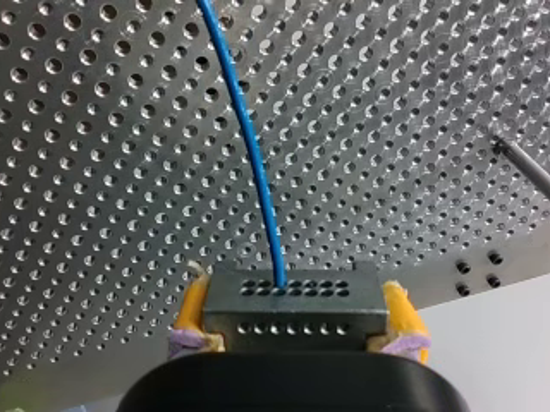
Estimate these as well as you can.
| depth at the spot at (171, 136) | 13.3in |
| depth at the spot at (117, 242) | 14.9in |
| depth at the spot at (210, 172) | 14.1in |
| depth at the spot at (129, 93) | 12.5in |
